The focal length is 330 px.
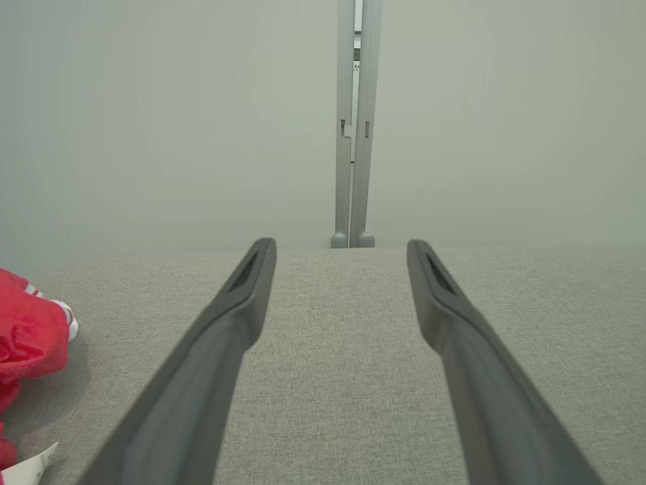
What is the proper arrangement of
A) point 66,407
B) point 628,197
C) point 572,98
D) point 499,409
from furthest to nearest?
point 628,197 → point 572,98 → point 66,407 → point 499,409

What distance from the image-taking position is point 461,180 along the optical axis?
76.1 cm

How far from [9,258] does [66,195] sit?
0.769 feet

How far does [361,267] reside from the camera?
0.421 m

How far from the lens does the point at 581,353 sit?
278mm

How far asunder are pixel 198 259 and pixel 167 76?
40.3 cm

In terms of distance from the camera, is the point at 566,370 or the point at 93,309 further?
the point at 93,309

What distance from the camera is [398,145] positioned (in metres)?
0.713

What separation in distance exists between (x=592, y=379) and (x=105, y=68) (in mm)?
844

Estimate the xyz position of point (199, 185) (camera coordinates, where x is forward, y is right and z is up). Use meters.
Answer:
(0.722, -0.271, 0.126)

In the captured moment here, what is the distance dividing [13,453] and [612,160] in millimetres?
1117

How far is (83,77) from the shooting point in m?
0.606

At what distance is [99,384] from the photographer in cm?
26.0

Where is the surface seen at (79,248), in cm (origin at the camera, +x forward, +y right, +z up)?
(76.5, -56.8, -1.3)

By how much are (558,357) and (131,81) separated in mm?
782

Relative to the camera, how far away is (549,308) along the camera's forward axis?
1.092ft

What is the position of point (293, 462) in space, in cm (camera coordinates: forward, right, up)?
(20.8, -1.8, -13.8)

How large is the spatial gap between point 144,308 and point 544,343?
1.277 ft

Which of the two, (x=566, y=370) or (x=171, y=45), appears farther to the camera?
(x=171, y=45)

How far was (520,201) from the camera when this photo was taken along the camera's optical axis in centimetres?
79.5

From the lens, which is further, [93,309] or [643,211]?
[643,211]

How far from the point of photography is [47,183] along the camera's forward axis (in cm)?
69.2

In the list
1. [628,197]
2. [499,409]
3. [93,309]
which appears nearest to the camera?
[499,409]
